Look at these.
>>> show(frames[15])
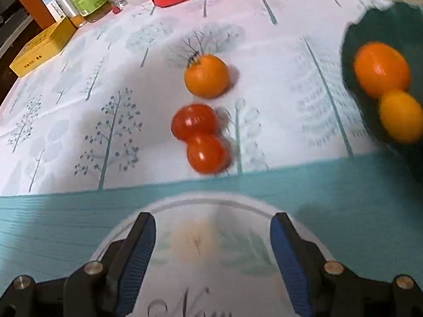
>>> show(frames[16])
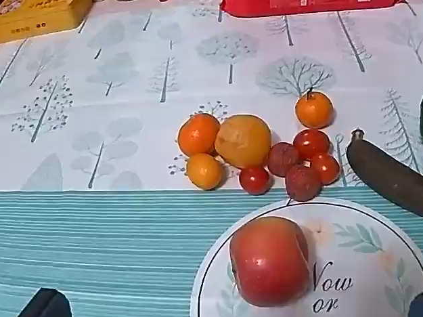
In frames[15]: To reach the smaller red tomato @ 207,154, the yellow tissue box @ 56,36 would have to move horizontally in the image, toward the right.
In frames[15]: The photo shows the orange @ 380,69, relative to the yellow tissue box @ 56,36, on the right.
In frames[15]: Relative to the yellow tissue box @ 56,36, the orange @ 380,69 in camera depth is closer.
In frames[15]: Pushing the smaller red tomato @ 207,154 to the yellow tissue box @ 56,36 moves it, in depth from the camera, farther
